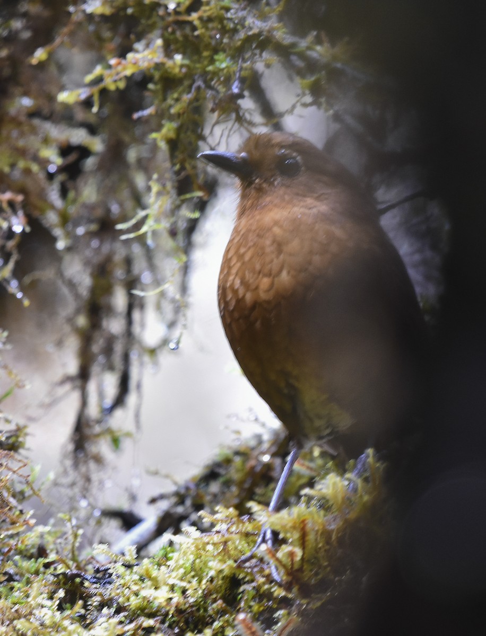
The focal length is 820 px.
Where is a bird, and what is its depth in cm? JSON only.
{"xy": [316, 300], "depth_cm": 29.9}
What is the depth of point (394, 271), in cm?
31.4
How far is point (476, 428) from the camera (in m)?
0.285
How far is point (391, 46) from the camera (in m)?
0.305
